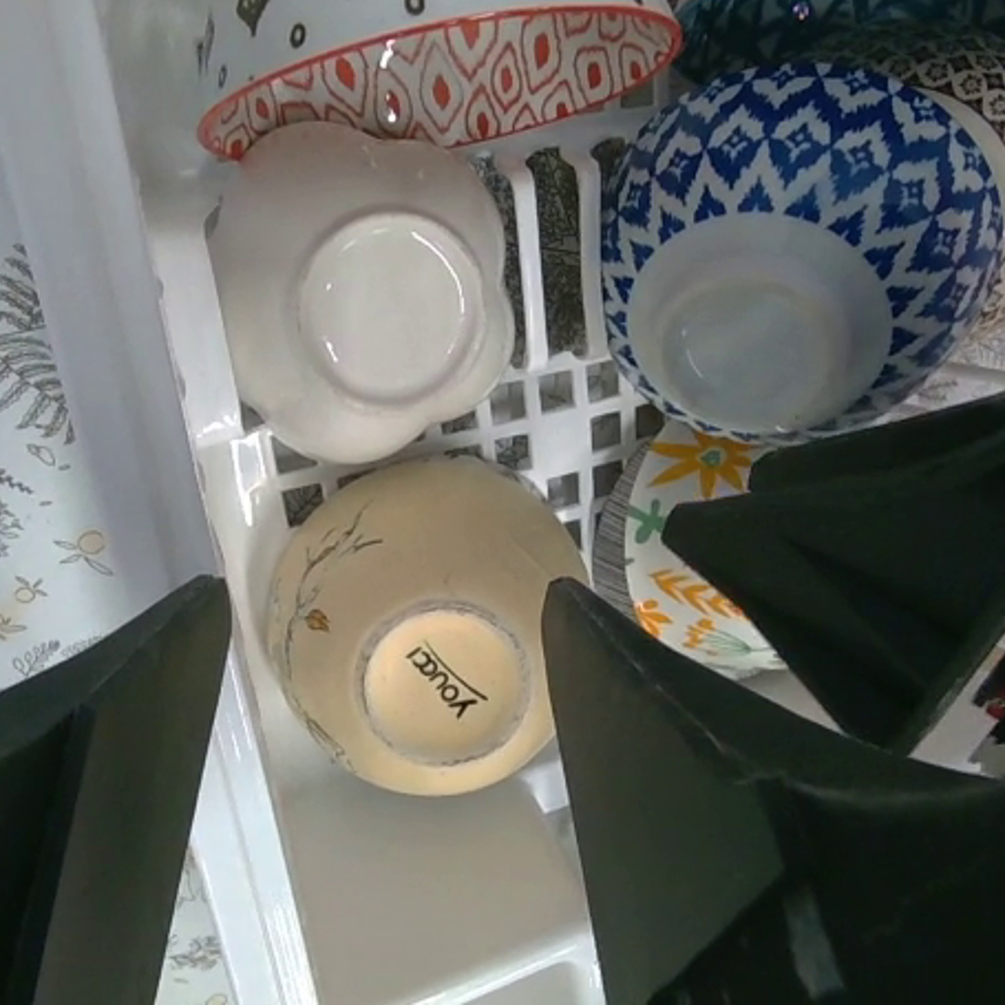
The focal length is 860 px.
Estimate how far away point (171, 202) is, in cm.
21.2
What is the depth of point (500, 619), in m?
0.236
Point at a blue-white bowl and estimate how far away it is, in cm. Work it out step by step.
Location: (802, 215)
Endpoints: (601, 252), (999, 252)
Size in the image = 999 - 601 = 398 px
Physical size ≈ 10.4 cm
Distance = focal length × physical size / size in the image = 860 × 10.4 / 398 = 22.5 cm
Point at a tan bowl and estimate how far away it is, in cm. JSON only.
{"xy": [414, 579], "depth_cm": 23.8}
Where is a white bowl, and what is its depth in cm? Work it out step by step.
Location: (356, 244)
Endpoints: (336, 125), (394, 452)
Size in the image = √((394 - 336)² + (452 - 125)²) = 332 px
Physical size ≈ 8.9 cm
Distance = focal length × physical size / size in the image = 860 × 8.9 / 332 = 23.1 cm
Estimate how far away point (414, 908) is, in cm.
26.7
